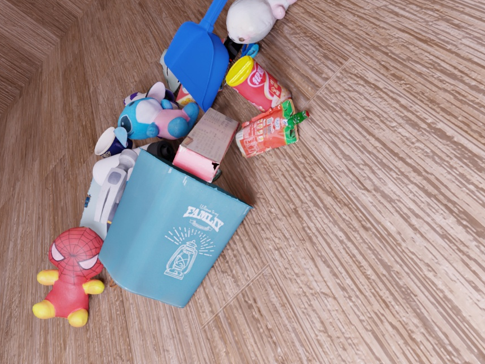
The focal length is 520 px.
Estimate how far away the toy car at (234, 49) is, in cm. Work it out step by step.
Edge pixels: (241, 43), (230, 62)
Actual span ≈ 5.3 cm
Span in pixels = √((241 - 230)² + (62 - 43)²) = 22 px
Depth = focal length × actual span / span in pixels = 520 × 5.3 / 22 = 125.3 cm
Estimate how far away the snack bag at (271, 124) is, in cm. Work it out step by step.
Edge pixels: (239, 148), (308, 112)
Actual span ≈ 14.7 cm
Span in pixels = √((308 - 239)² + (148 - 112)²) = 78 px
Depth = focal length × actual span / span in pixels = 520 × 14.7 / 78 = 98.0 cm
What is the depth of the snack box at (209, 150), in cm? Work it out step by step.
Edge pixels: (222, 113), (191, 174)
Actual span ≈ 12.7 cm
Span in pixels = √((222 - 191)² + (174 - 113)²) = 68 px
Depth = focal length × actual span / span in pixels = 520 × 12.7 / 68 = 97.1 cm
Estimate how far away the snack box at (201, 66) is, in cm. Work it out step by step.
Edge pixels: (203, 32), (203, 111)
Actual span ≈ 19.7 cm
Span in pixels = 111 - 32 = 79 px
Depth = focal length × actual span / span in pixels = 520 × 19.7 / 79 = 129.7 cm
